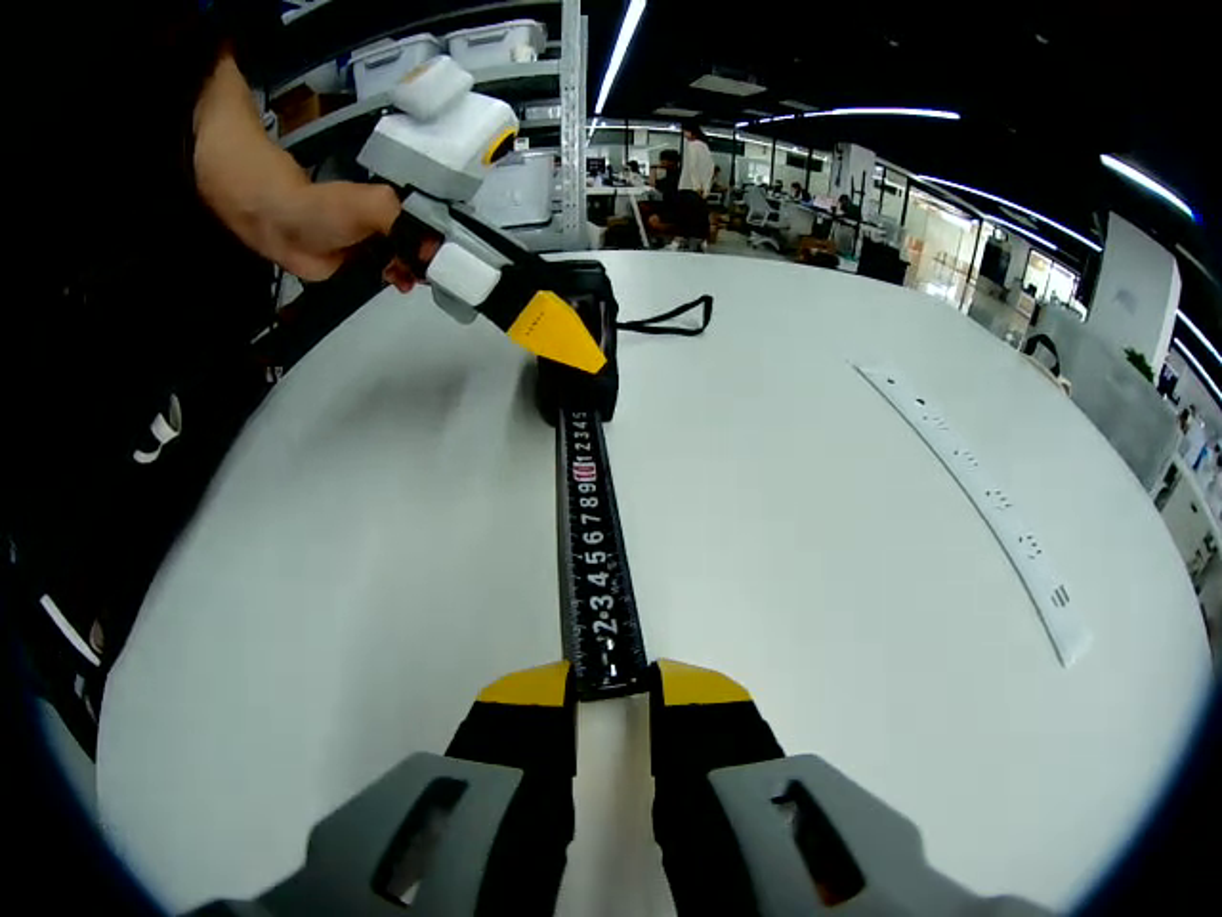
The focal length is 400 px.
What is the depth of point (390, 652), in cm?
12.6
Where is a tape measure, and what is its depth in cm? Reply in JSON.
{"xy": [600, 625], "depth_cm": 12.5}
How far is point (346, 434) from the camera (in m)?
0.229
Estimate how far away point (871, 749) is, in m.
0.096
